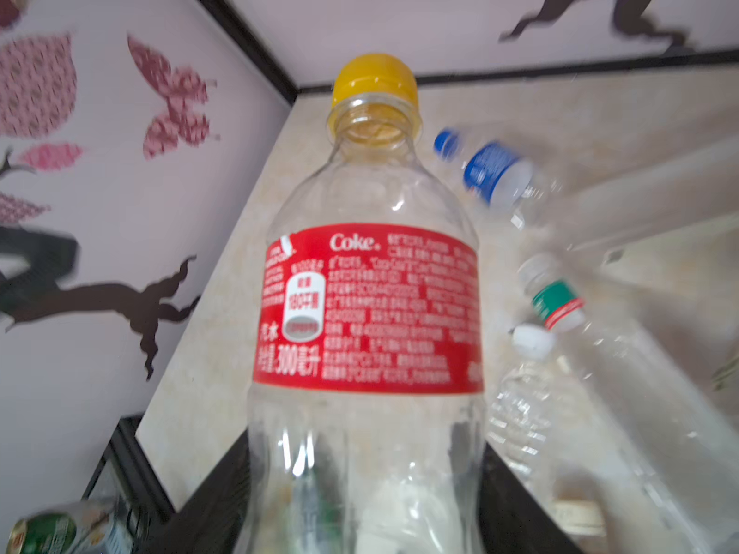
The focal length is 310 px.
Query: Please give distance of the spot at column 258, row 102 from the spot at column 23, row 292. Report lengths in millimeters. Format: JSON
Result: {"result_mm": 662}
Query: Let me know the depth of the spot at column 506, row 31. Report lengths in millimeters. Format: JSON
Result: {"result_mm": 397}
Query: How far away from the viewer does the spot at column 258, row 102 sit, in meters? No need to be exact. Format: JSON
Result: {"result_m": 0.65}
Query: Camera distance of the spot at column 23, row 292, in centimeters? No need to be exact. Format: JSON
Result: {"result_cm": 11}
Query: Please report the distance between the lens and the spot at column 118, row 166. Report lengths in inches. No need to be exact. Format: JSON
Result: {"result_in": 20}
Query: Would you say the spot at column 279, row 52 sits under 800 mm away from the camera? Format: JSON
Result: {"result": true}
